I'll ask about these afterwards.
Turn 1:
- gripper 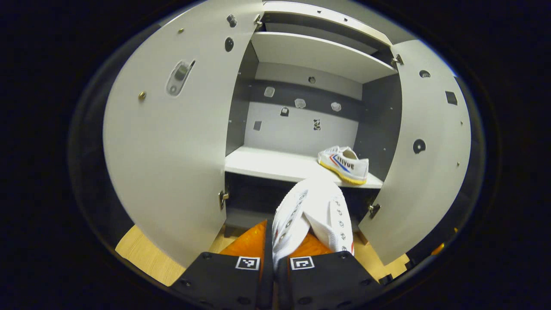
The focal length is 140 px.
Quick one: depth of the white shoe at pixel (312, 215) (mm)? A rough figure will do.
108 mm

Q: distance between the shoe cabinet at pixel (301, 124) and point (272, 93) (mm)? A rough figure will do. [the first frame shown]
197 mm

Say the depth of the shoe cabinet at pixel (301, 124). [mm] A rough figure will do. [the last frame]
561 mm

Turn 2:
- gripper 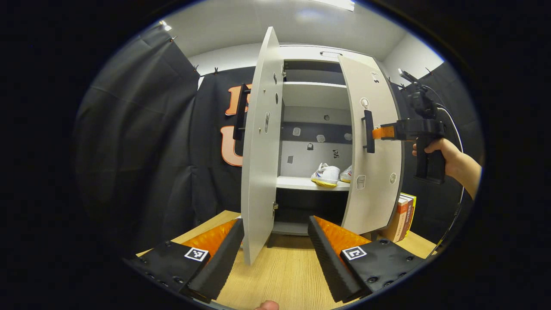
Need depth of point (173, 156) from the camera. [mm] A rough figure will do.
717 mm

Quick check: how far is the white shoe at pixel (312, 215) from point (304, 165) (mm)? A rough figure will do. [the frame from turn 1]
327 mm

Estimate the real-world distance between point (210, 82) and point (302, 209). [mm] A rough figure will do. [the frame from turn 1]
236 mm

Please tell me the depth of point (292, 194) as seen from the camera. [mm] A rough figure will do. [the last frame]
704 mm

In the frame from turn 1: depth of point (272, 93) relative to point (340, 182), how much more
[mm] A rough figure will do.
196 mm

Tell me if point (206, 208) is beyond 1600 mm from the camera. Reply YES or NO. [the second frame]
NO

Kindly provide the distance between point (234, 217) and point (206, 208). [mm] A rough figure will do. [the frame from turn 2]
266 mm

